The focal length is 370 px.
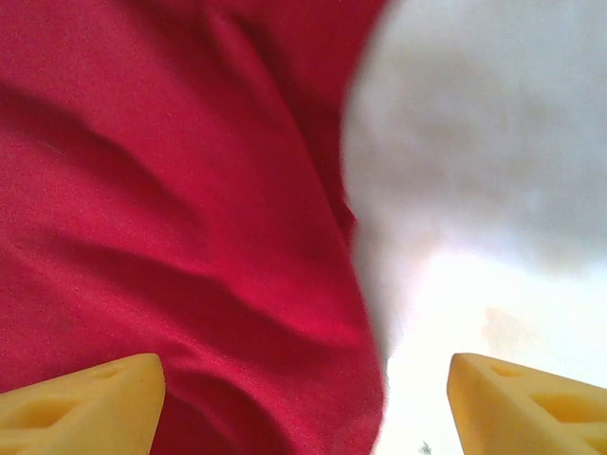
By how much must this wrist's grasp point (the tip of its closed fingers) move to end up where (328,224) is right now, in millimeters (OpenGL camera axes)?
(10, 38, -62)

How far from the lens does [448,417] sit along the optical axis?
15.4 cm

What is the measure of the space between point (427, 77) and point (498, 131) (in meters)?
0.033

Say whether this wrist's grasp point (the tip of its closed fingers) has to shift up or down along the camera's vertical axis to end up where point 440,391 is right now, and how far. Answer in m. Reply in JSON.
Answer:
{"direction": "down", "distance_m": 0.031}

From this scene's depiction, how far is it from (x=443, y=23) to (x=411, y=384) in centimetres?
14.3

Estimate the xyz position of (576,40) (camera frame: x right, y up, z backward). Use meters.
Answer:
(0.093, 0.065, -0.126)

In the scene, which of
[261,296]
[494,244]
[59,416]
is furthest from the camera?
[261,296]

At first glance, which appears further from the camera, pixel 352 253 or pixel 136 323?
pixel 136 323

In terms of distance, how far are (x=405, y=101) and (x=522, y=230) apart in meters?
0.065

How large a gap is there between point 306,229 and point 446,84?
0.255 ft

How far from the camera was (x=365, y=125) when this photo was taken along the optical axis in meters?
0.148

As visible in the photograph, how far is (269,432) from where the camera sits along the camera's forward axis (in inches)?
6.53

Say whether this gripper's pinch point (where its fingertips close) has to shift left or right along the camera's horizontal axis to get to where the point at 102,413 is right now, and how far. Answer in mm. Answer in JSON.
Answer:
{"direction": "left", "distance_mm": 37}

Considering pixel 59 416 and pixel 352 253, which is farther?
pixel 352 253

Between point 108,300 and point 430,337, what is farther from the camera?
point 108,300

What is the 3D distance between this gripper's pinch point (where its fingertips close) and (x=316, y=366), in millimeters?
74

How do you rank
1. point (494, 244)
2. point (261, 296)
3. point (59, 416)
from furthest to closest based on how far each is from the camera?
point (261, 296)
point (494, 244)
point (59, 416)

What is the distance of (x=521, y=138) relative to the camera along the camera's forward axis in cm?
13.4

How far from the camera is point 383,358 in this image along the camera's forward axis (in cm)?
15.8

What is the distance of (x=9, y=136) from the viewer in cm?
18.3

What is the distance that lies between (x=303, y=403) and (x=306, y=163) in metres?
0.104

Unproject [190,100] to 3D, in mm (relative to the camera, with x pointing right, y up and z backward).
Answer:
(-50, 58, -162)

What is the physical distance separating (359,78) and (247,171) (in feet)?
0.196

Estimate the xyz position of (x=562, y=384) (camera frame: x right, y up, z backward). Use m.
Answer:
(0.051, -0.030, -0.073)

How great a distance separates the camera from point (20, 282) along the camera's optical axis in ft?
0.621

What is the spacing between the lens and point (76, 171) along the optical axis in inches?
7.08

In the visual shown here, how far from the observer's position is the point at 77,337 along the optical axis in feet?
0.620
